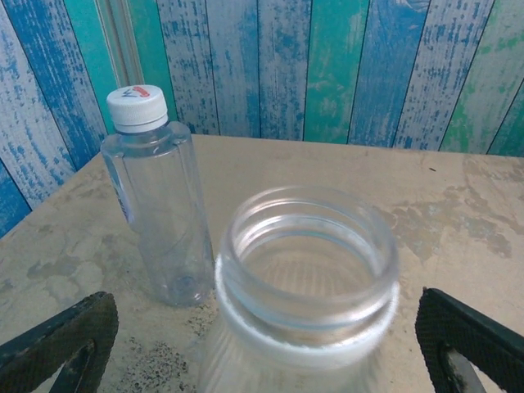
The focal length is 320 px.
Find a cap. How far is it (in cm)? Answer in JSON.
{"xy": [137, 106], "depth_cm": 17.6}
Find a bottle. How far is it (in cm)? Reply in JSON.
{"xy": [150, 160], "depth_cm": 18.8}
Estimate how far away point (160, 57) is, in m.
0.553
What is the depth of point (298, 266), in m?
0.316
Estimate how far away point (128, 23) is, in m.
0.516
